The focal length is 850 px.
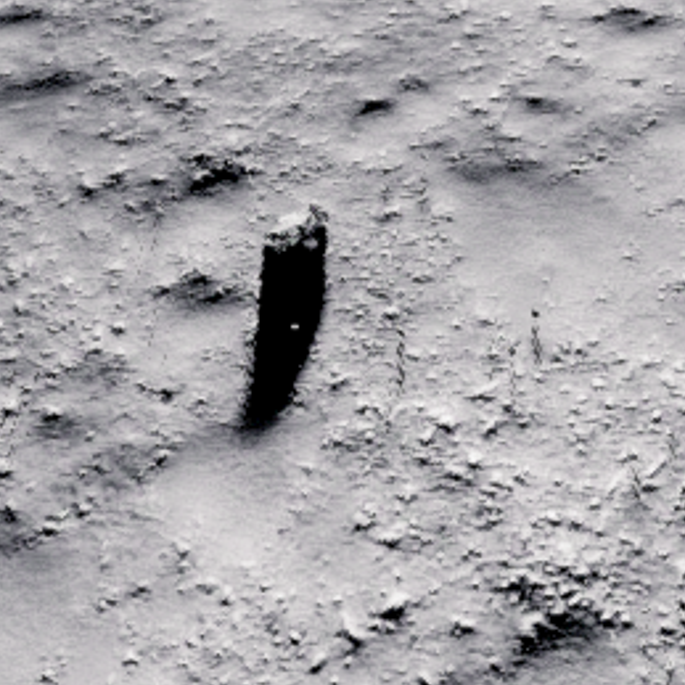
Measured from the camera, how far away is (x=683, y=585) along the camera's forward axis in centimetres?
457

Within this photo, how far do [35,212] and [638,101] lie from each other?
4.88 m

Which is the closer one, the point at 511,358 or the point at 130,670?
the point at 130,670

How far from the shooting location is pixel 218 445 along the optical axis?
5.68 m

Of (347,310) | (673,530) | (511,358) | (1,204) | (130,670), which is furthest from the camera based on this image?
(1,204)

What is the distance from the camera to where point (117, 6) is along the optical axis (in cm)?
804

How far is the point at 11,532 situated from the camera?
5.73 meters

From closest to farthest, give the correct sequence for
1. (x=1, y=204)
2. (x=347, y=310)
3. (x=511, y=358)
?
(x=511, y=358), (x=347, y=310), (x=1, y=204)

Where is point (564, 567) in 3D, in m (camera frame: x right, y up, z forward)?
(1.22, -1.17, 4.76)

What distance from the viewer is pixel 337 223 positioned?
630 cm

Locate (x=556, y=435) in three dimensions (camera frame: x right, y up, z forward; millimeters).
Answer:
(1300, -522, 5134)

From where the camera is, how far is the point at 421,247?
602cm

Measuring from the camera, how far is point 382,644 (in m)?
4.81

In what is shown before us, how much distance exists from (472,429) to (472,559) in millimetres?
759

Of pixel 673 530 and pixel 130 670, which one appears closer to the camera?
pixel 673 530

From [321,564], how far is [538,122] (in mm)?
3536

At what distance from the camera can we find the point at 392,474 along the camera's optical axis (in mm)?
5278

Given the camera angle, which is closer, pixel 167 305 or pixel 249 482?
pixel 249 482

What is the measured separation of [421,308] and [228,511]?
1.75 meters

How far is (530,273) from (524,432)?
1.14 meters

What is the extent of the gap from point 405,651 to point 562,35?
4.82 metres

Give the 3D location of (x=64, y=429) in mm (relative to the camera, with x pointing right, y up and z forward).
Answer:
(-1794, -510, 6035)

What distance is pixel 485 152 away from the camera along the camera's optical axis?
6.28 m
